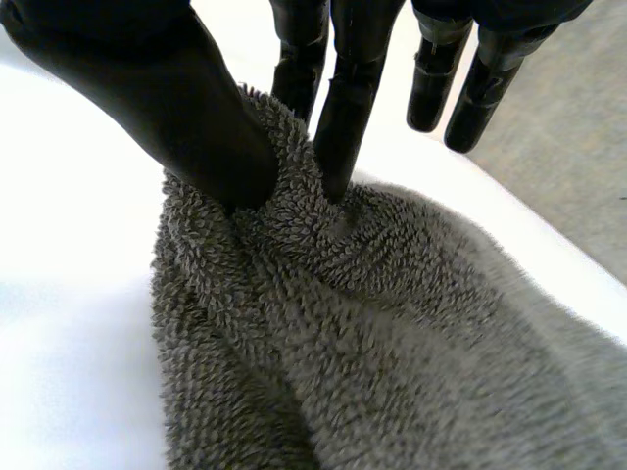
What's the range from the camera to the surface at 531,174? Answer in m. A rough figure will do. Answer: 0.74
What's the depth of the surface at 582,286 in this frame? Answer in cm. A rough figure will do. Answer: 49
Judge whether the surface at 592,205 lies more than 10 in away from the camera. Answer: Yep.
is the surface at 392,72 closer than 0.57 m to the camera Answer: Nope.
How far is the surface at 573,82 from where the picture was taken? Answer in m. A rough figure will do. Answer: 0.70
